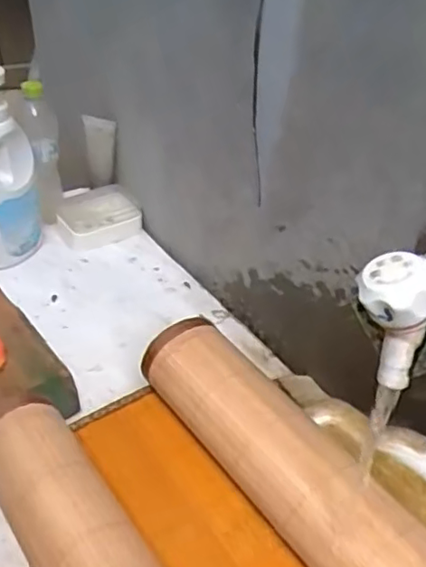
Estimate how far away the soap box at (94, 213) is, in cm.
96.5
